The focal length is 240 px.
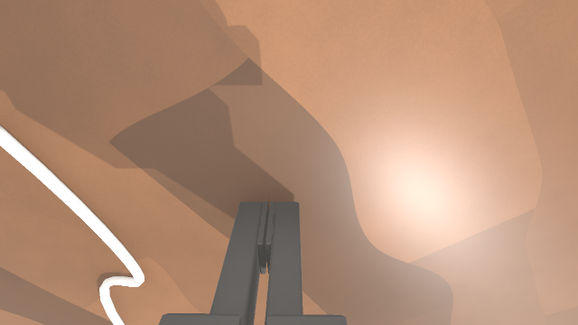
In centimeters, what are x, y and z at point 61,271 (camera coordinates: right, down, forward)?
(-12.9, 6.2, 13.8)

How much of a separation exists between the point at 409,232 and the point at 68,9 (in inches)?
6.16

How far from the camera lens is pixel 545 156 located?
98 millimetres

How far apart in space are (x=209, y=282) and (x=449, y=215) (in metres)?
0.133

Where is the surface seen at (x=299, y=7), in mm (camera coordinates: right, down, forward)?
(3, -46, 72)

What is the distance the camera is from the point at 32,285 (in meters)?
0.145

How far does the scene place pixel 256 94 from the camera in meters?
0.086

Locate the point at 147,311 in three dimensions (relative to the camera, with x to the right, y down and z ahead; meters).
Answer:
(-0.092, 0.097, 0.159)

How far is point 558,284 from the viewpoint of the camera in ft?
0.462

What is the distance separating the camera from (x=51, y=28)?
0.248 ft

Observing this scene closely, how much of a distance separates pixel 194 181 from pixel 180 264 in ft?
0.195

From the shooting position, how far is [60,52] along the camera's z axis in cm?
7.9

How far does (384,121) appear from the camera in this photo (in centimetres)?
9.0

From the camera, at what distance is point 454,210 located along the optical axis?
0.113 meters

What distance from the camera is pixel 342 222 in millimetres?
117
